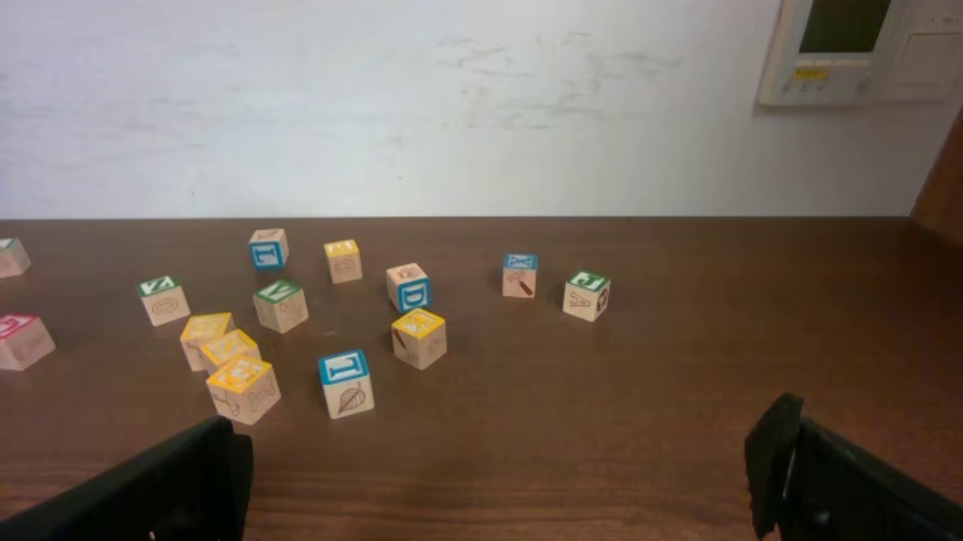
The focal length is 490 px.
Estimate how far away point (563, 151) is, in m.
0.589
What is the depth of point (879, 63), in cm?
53.3
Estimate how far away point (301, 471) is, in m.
0.291
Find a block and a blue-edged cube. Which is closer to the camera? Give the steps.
Block: at (243, 383), depth: about 31.4 cm
Blue-edged cube: at (268, 239), depth: about 49.6 cm
Compare the depths: 31.4 < 49.6
Closer to the camera: block
